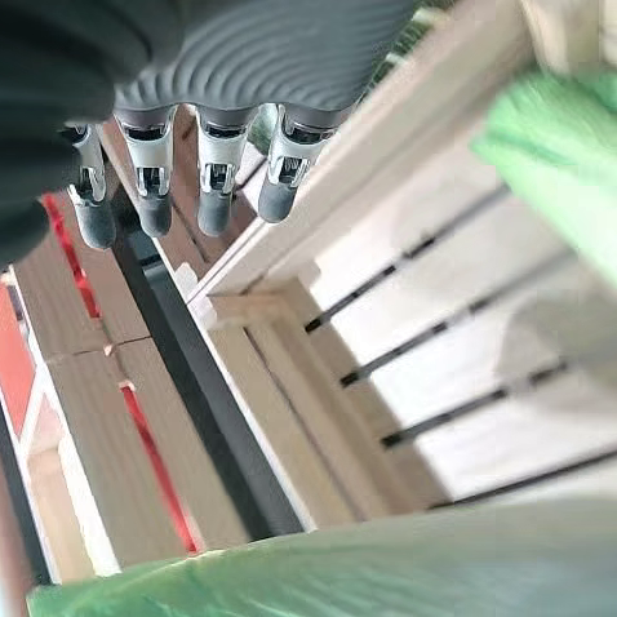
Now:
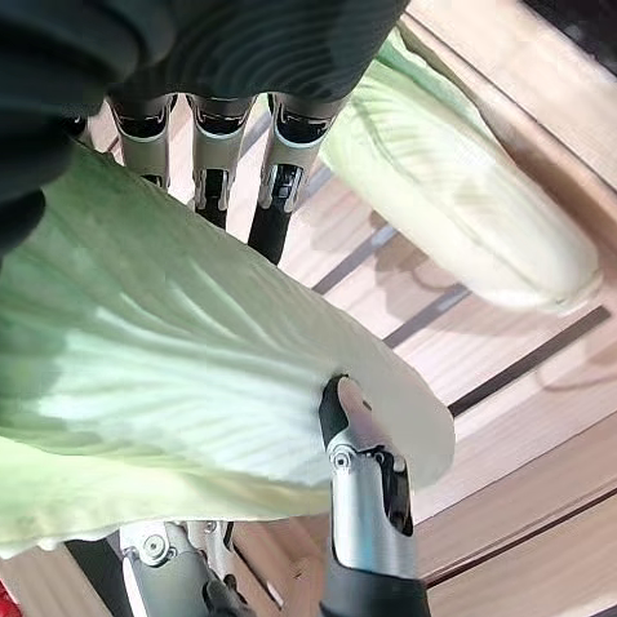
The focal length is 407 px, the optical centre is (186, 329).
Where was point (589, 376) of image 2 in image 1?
out of view
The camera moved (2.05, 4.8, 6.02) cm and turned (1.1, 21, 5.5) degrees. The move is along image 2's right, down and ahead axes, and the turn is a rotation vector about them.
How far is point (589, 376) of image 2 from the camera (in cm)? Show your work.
Same point in image 1: out of view, so can't triangulate
Depth by eye ~ 36.1 cm
